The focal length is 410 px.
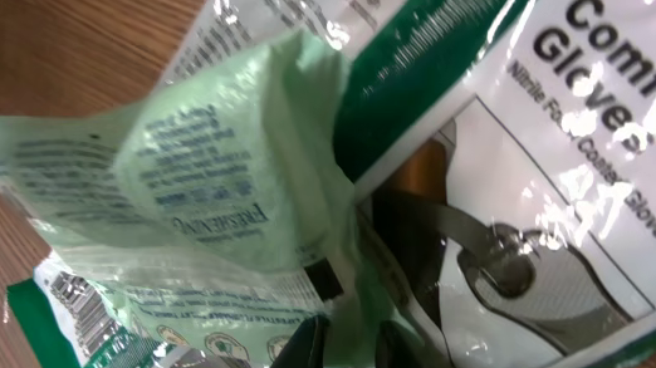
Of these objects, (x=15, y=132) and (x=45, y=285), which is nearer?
(x=15, y=132)

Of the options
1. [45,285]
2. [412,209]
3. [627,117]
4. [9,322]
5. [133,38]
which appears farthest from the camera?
[9,322]

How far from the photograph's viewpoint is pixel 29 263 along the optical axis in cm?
23.0

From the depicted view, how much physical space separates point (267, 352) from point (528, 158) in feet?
0.24

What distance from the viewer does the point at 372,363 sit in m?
0.10

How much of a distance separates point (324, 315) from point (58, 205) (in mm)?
63

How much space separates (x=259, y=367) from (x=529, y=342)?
6.9 centimetres

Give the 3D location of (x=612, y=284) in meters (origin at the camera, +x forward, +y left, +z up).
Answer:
(0.073, -0.054, -0.019)

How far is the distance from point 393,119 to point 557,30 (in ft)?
0.12

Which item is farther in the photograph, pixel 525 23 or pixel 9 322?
pixel 9 322

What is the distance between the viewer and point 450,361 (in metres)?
0.09

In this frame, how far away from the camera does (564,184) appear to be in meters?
0.07

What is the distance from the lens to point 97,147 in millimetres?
83

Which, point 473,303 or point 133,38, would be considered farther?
point 133,38

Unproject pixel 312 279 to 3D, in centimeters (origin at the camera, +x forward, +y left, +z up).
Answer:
(8.2, 0.3, -1.9)

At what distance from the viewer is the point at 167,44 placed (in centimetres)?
15.0

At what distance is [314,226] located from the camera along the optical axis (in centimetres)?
7.7

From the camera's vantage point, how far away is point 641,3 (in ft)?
0.22

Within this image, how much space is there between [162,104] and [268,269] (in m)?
0.04

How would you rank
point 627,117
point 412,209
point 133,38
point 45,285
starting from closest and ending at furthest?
1. point 627,117
2. point 412,209
3. point 133,38
4. point 45,285

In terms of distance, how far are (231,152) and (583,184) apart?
6.4cm

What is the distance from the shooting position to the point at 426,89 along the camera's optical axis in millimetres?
89

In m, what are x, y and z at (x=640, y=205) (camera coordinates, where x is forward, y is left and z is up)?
(0.068, -0.055, -0.004)
